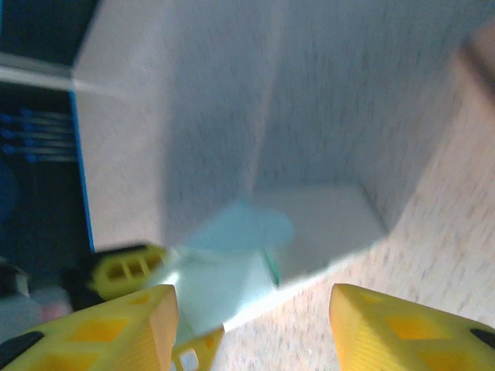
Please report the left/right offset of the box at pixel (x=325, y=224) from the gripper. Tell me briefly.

Close to 3.7 cm right.

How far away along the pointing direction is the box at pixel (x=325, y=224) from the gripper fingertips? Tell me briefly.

That'd be 6.2 cm.

